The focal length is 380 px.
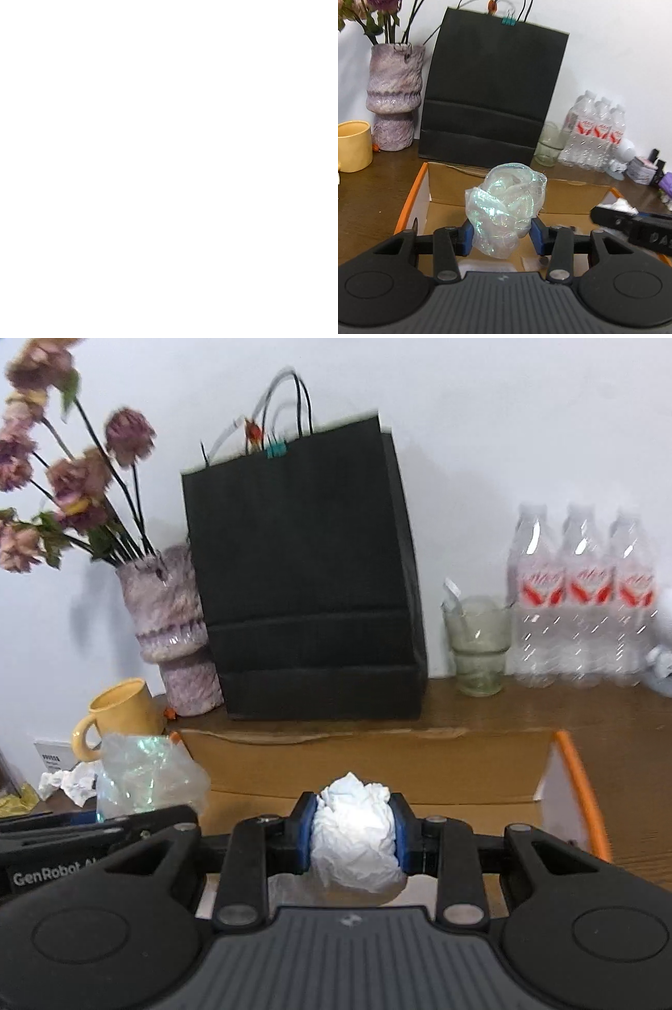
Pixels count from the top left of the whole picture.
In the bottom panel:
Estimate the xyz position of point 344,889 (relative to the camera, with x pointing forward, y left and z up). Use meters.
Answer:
(0.099, -0.002, -0.062)

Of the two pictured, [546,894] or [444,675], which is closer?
[546,894]

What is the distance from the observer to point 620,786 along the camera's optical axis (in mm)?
256

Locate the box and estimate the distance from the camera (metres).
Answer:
(579, 782), 0.184 metres

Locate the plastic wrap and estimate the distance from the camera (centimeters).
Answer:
(145, 777), 17.6 centimeters

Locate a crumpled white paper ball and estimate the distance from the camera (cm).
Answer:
(354, 834), 10.5 cm

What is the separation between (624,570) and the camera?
0.34 metres

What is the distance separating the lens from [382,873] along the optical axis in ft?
0.33

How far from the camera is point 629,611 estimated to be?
359mm

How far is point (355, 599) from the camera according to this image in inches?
15.43

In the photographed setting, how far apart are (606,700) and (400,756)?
29.2cm

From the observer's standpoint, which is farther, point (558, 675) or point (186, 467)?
point (186, 467)

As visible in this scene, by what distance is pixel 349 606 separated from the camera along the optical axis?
1.305 feet

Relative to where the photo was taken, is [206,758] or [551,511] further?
[551,511]

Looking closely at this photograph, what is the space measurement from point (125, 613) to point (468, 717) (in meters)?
0.61

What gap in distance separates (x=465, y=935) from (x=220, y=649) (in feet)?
1.51

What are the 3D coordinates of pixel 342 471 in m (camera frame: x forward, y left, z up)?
(0.342, -0.004, 0.200)

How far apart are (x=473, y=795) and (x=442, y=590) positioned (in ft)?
0.94

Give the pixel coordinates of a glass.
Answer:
(478, 648)

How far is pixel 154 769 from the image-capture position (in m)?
0.18

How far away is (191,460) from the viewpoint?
485 mm
